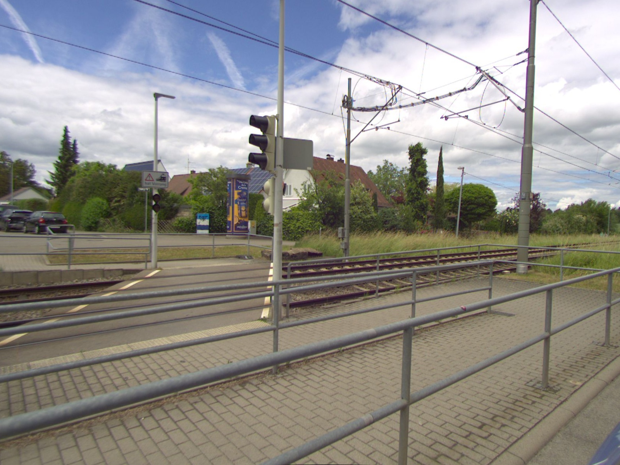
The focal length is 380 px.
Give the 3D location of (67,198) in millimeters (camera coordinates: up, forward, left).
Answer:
(2628, 31873, 19536)

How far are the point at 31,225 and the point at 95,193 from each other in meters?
5.12

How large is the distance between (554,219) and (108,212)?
6042cm

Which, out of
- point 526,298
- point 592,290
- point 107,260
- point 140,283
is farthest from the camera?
point 107,260

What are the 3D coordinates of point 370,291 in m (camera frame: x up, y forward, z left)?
(-1.43, 9.59, -1.53)

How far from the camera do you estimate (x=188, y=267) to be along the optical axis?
1267 cm

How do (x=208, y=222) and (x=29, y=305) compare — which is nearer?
(x=29, y=305)

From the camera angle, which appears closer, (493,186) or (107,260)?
(107,260)

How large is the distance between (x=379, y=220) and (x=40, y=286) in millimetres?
24522

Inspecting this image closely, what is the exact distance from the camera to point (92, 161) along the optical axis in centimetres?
4622

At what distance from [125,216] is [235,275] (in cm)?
1902

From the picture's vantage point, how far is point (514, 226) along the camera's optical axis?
47821 millimetres

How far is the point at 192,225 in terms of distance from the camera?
26.9m

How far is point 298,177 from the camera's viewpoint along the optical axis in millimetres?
41343

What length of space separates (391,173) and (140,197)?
130 feet

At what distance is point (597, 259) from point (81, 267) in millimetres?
15900

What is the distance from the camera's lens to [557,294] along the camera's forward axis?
8.11 meters

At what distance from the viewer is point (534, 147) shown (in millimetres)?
12076

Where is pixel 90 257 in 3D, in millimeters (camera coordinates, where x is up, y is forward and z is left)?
(-837, 13535, 7504)

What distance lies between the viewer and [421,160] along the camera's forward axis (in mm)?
35456

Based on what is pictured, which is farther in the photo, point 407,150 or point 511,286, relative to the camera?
point 407,150

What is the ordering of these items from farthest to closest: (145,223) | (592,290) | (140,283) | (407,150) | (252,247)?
(407,150) → (145,223) → (252,247) → (140,283) → (592,290)

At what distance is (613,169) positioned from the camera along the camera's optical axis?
36.4 metres
